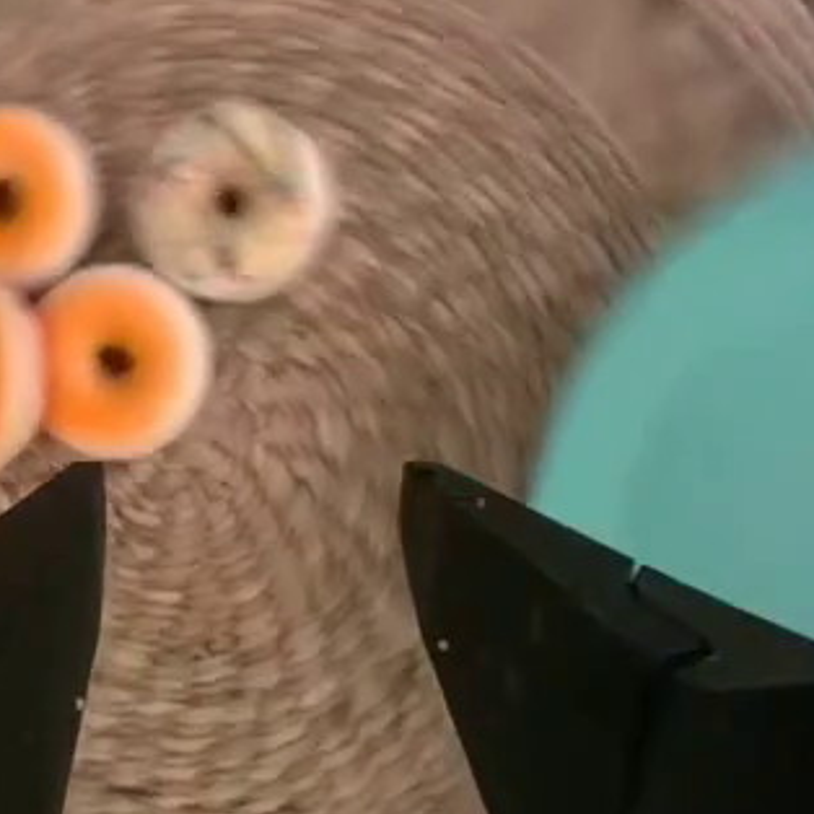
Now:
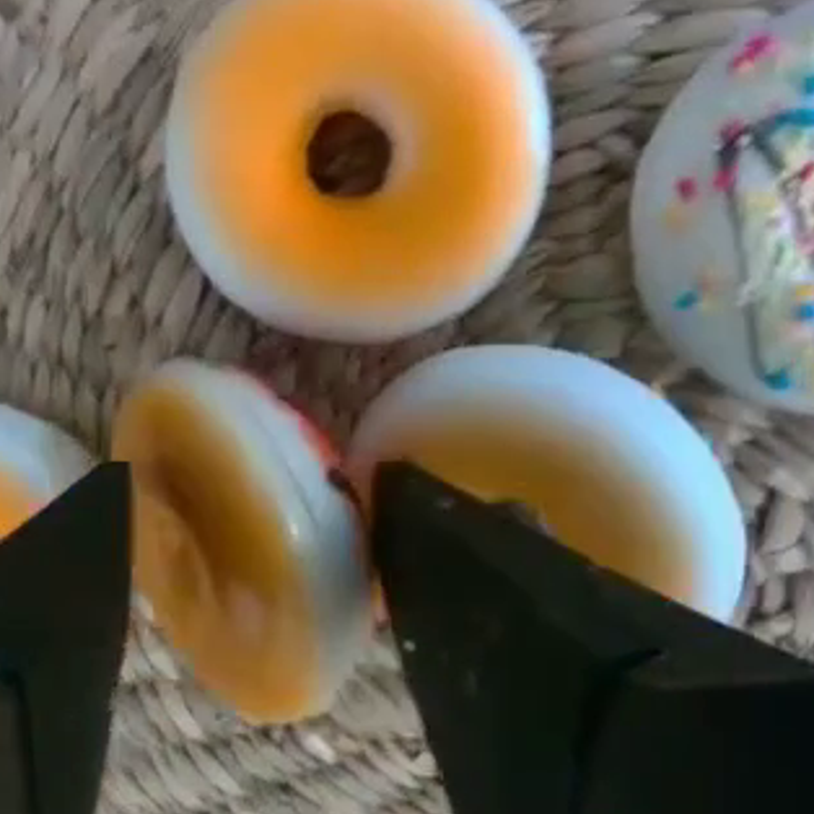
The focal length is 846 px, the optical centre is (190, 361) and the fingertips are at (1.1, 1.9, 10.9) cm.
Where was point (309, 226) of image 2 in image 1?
out of view
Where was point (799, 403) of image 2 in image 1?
[205, 286]
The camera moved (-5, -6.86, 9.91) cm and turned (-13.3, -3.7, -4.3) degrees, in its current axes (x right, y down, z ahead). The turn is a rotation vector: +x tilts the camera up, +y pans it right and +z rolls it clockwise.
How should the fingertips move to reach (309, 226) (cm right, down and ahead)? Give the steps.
Match in image 1: out of view, so can't triangulate
Depth ≈ 10.8 cm
Right of the camera = (x - centre x) × depth / focal length = (309 - 190) × 10.8 / 846 = 1.5 cm
Down from the camera = (y - centre y) × depth / focal length = (226 - 361) × 10.8 / 846 = -1.7 cm
From the fingertips = (right, down, depth) - fingertips = (1.5, -1.7, 10.8) - (1.1, 1.9, 10.9) = (0.4, -3.6, -0.1) cm
If I closed now, would that point be between the fingertips? no
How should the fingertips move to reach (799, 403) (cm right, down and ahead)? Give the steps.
Match in image 1: (205, 286)
Lens distortion: small
Corrected for the turn = (205, 286) rotated by (13.3, 3.7, 4.3) degrees = (276, 83)
Shift in x = 276 - 799 = -523 px
Pixels from centre = 276 - 190 = 86 px
Depth = (focal length × move right - pixels from centre × move ahead) / shift = (846 × (-5) - 86 × 9.91) / (-523) = (-4230 - 852.26) / (-523) = -5082.26 / (-523) = 9.7 cm
Right of the camera = (x - centre x) × depth / focal length = (799 - 190) × 9.7 / 846 = 7.0 cm
Down from the camera = (y - centre y) × depth / focal length = (403 - 361) × 9.7 / 846 = 0.5 cm
From the fingertips = (right, down, depth) - fingertips = (7.0, 0.5, 9.7) - (1.1, 1.9, 10.9) = (5.9, -1.4, -1.2) cm
If I closed now, would that point be between the fingertips? no
